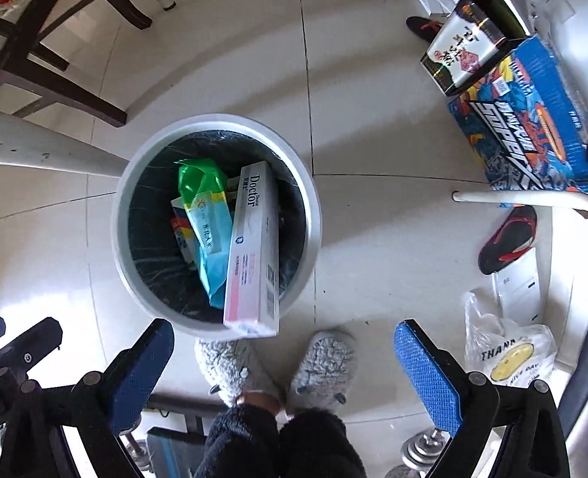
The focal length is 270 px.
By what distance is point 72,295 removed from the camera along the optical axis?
55.5 centimetres

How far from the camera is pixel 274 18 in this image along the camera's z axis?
19.55 inches

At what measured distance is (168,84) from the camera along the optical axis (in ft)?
1.69

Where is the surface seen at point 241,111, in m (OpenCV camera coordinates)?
(-0.111, -0.273, 0.514)

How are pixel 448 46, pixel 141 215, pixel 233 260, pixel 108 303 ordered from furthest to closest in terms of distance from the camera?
pixel 108 303 > pixel 448 46 > pixel 141 215 > pixel 233 260

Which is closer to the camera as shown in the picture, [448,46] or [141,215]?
[141,215]

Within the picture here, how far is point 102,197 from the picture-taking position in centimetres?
53.6

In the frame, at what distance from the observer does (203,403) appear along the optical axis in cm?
54.7

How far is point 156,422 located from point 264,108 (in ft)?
2.85

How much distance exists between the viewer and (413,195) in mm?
510

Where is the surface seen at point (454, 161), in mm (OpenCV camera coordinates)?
(364, -177, 501)

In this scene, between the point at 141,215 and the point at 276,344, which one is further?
the point at 276,344

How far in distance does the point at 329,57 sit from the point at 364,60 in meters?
0.08

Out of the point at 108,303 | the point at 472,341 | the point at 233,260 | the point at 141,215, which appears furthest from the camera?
the point at 108,303

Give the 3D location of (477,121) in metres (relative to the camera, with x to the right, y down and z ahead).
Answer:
(0.394, -0.253, 0.426)

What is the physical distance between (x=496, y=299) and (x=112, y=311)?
3.194 ft

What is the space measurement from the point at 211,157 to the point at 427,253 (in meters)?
0.46

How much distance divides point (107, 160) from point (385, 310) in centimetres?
63.5

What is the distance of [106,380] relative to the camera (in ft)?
0.20

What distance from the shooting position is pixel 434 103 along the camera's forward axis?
49.6 centimetres

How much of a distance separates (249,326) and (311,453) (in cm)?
29.6

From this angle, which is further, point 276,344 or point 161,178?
point 276,344

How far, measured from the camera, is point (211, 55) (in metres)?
0.51
